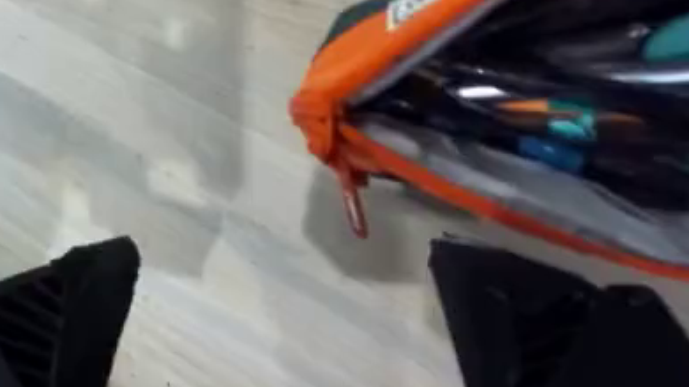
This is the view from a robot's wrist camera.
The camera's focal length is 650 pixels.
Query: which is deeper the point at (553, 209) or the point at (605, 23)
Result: The point at (605, 23)
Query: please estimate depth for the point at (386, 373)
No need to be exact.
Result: 337 millimeters
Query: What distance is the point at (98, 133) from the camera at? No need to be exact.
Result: 370 millimeters
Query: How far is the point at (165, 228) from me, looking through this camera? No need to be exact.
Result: 368 millimeters
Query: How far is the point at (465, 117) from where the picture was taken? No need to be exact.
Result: 249 millimeters
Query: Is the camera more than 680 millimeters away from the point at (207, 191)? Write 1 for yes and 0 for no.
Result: 0
